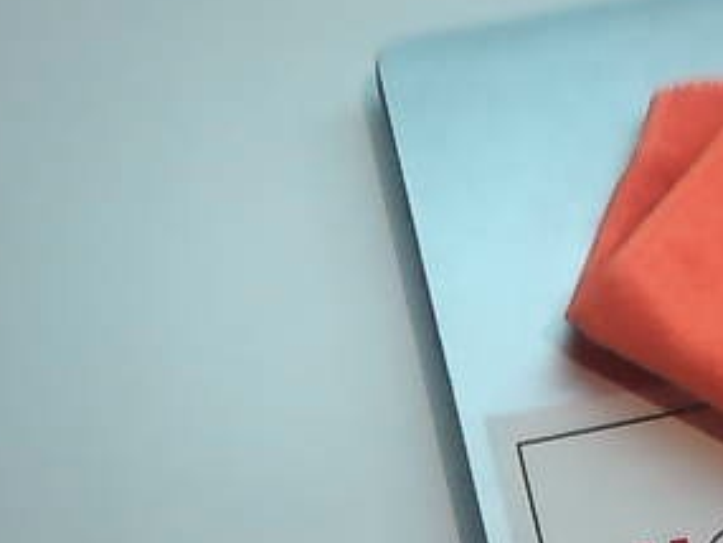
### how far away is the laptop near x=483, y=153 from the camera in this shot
Roughly 35 cm.

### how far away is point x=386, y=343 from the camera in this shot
Roughly 35 cm.

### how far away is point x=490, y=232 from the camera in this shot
Roughly 34 cm.

